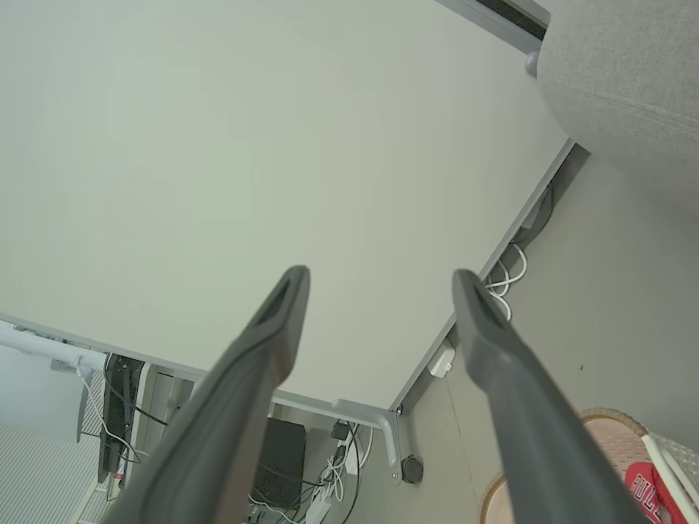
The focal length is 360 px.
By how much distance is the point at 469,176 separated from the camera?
0.705 metres

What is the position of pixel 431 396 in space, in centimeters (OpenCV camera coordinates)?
(23.0, 38.0, 99.4)

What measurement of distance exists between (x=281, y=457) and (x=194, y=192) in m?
1.829

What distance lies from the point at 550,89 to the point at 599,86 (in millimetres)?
102

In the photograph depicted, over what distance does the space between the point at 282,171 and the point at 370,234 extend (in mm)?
218

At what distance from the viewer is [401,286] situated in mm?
833

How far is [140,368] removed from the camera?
3.357ft

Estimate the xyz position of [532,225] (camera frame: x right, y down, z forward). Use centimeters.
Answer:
(42.3, -8.6, 79.6)

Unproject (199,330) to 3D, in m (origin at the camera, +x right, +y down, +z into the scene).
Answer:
(-0.356, 0.164, 0.891)

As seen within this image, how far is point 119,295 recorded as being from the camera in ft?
2.756

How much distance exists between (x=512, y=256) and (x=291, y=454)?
6.035 ft

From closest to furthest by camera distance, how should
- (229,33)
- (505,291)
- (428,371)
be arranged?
(229,33), (505,291), (428,371)

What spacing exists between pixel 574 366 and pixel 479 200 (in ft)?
1.195

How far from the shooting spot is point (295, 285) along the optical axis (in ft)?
0.308

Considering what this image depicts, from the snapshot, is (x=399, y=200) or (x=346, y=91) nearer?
(x=346, y=91)

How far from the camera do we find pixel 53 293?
838 mm

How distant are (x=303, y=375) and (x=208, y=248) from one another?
41.7 cm

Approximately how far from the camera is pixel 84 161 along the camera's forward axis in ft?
2.270

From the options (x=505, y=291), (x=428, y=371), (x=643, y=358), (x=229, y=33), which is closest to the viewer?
(x=643, y=358)

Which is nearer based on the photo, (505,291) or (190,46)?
(190,46)

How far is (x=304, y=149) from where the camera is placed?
68.2 centimetres

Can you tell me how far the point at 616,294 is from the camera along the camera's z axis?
543 millimetres

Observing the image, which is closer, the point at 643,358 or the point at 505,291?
the point at 643,358
